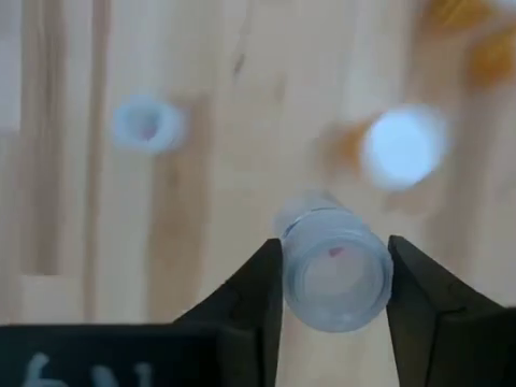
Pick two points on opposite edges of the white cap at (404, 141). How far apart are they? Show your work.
Actual span ≈ 4.7 cm
Edges: (404, 108), (404, 188)
Span in the image = 188 - 108 = 80 px
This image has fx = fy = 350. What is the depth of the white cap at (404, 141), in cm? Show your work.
Depth = focal length × actual span / span in the image = 350 × 4.7 / 80 = 20.6 cm
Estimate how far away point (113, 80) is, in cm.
23.8
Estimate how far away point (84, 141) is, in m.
0.241
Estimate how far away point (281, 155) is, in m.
0.261
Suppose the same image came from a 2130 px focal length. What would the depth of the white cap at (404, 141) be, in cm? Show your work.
Depth = focal length × actual span / span in the image = 2130 × 4.7 / 80 = 125.1 cm
